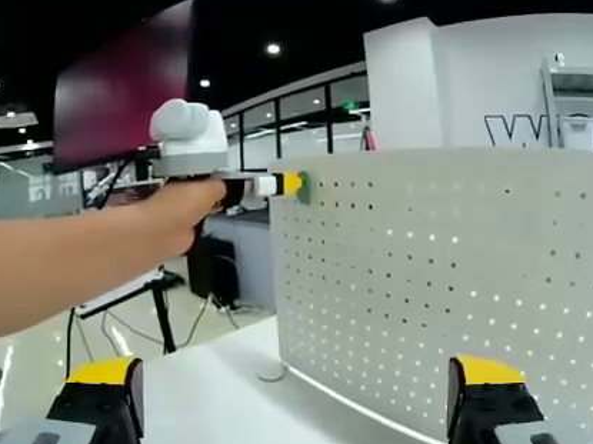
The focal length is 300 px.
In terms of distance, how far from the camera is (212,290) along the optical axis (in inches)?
101.80

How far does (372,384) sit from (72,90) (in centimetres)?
105.3

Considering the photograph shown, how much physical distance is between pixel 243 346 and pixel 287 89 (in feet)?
14.876

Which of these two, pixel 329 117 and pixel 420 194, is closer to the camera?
pixel 420 194

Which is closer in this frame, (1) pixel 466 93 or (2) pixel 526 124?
(2) pixel 526 124

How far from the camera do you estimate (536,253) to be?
0.204 m

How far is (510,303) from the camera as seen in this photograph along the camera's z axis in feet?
0.741

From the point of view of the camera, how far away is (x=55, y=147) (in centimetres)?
72.7

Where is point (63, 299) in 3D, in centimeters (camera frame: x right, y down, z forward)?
(-18.9, 6.3, 18.6)

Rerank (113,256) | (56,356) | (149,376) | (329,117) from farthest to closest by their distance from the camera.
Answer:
1. (329,117)
2. (56,356)
3. (149,376)
4. (113,256)

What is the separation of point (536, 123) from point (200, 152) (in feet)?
8.752

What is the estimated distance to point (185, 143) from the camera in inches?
10.25

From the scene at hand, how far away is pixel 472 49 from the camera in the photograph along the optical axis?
205.8cm

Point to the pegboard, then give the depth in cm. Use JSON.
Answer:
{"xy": [519, 283], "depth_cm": 21.9}

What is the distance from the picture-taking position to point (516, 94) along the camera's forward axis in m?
1.870

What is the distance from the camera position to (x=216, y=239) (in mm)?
2692

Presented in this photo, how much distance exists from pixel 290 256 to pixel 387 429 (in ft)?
0.988

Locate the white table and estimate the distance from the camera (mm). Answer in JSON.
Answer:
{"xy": [219, 440], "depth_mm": 329}

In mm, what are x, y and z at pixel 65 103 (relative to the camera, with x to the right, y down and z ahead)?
(-725, -373, 685)
